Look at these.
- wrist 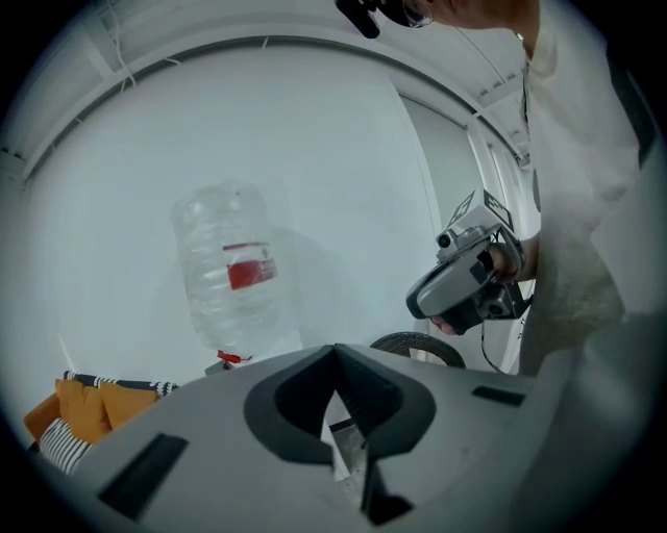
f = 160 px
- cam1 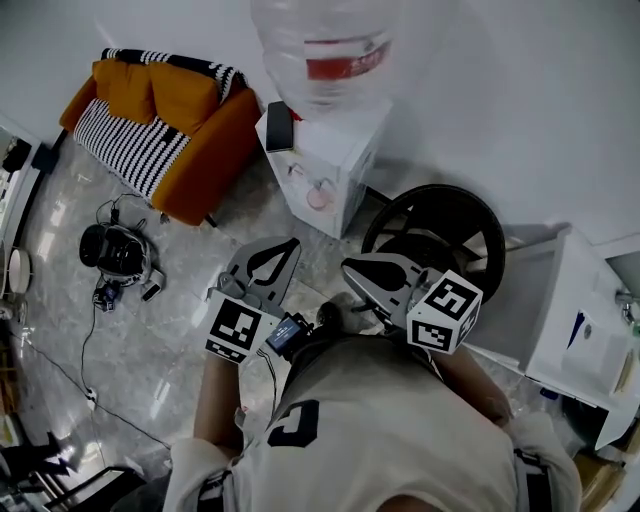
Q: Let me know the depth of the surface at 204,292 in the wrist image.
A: 295 millimeters
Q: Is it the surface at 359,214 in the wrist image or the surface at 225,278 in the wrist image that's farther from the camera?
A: The surface at 359,214 in the wrist image
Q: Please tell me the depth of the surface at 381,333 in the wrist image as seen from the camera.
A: 772 millimeters
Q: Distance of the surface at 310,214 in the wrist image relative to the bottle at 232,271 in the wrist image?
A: 423 millimeters
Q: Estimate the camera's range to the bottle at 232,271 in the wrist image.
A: 318 millimeters
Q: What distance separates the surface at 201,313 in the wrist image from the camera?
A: 300 millimeters
